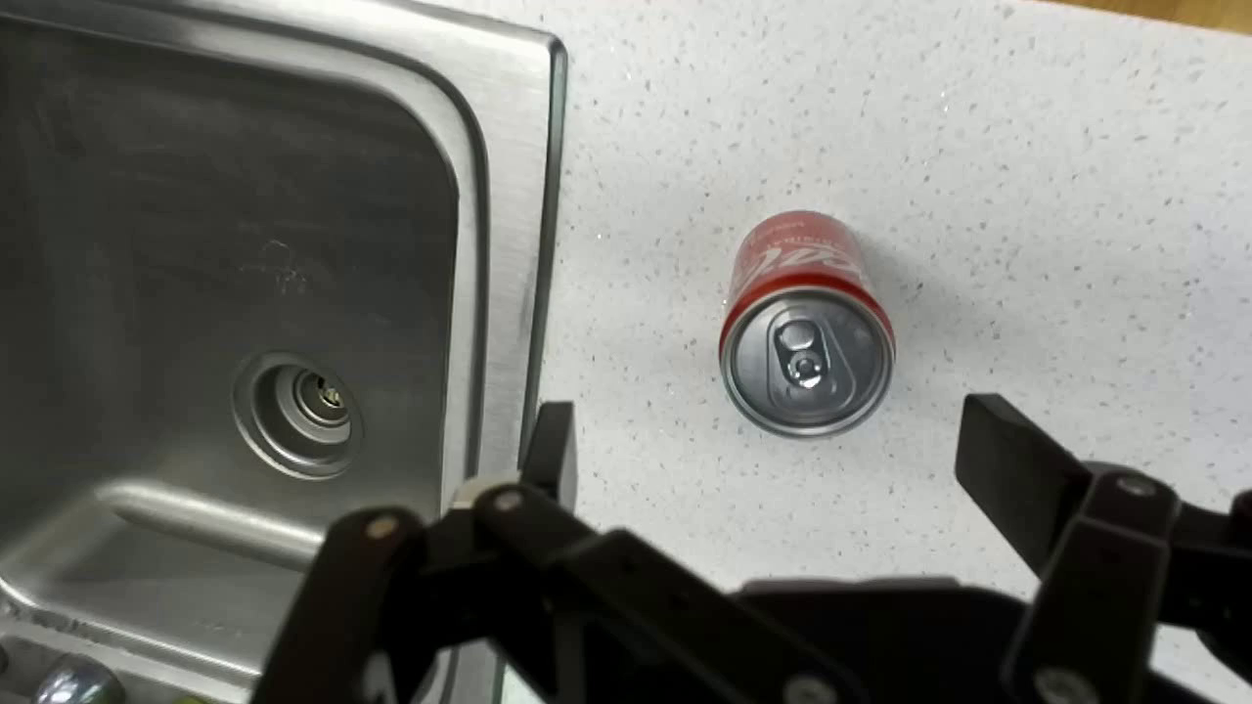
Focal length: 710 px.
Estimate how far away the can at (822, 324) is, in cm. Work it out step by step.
Physical size ≈ 5.0 cm
Opposite edges: (724, 324), (889, 324)
Size in pixels = 889 - 724 = 165 px
Depth = focal length · physical size / size in pixels = 710 · 5.0 / 165 = 21.5 cm
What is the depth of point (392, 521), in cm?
10.8
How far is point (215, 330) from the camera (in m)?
0.557
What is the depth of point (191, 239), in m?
0.526
